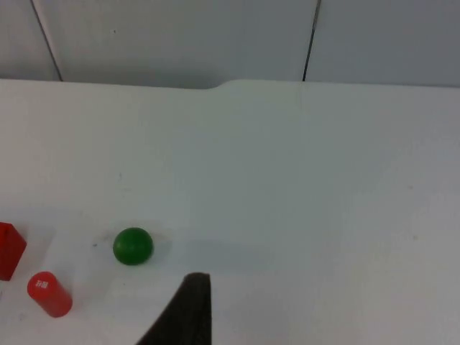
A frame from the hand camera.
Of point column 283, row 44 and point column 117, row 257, point column 283, row 44 is higher.
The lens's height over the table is 472 mm.
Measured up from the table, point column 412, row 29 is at 101 mm.
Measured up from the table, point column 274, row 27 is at 97 mm.
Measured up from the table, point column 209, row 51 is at 51 mm.
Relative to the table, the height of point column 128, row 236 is 38 mm.
